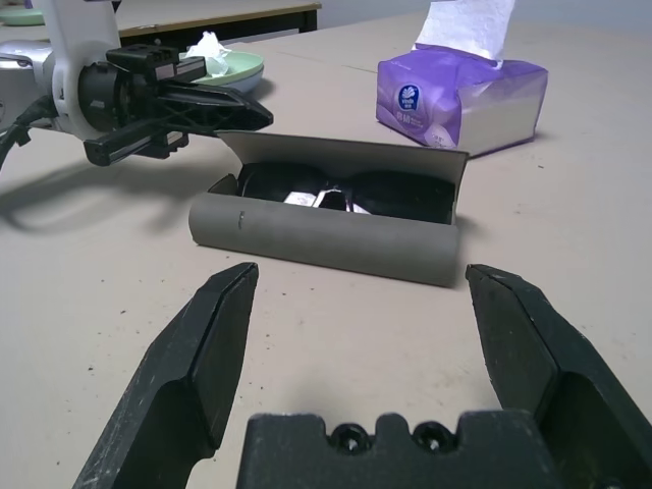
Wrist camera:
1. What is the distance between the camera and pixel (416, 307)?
Its depth is about 19.5 centimeters.
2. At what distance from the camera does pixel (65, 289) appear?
About 20.5 centimeters from the camera.
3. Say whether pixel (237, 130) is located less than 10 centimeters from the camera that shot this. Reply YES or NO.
NO
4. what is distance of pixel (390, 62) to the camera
I'd say 37.4 centimeters.
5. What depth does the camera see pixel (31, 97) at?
About 24.7 centimeters.
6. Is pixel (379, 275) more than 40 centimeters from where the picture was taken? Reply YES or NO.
NO
